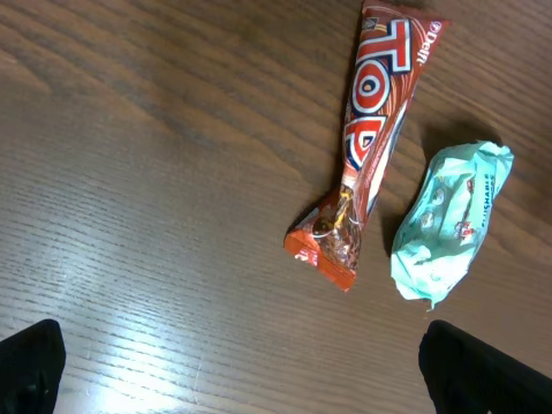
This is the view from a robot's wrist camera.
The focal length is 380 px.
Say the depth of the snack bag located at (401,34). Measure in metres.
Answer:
Depth: 0.214 metres.
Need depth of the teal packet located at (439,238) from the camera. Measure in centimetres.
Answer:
About 24.3 centimetres from the camera.
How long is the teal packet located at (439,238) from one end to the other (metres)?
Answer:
That's around 0.113 metres.
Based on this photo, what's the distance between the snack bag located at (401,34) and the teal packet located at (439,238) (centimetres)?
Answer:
Somewhere around 12.9 centimetres.
